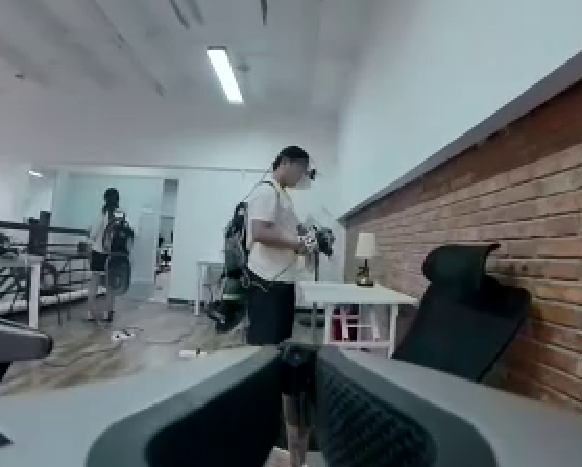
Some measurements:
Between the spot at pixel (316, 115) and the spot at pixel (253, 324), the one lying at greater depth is the spot at pixel (316, 115).
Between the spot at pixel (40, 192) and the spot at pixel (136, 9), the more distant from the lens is the spot at pixel (40, 192).
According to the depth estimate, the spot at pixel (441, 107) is 3.8 feet from the camera.
